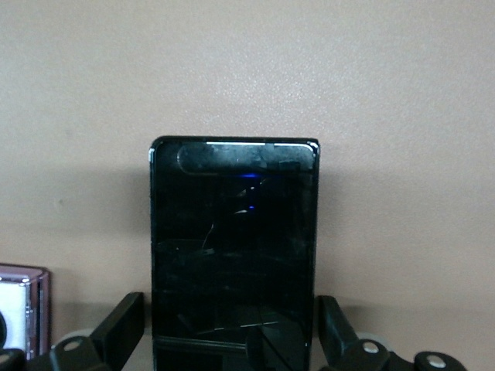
The gripper is lined up with the long black slab phone seen at [233, 251] once it moves 0.1 in to the right and 1.5 in up.
Compared with the fingertips, the lilac phone seen at [22, 309] sits off to the side by 3.5 in to the left.
The lilac phone seen at [22, 309] sits 5.1 in from the camera.
Looking through the camera, the long black slab phone seen at [233, 251] is about 4.9 in away.
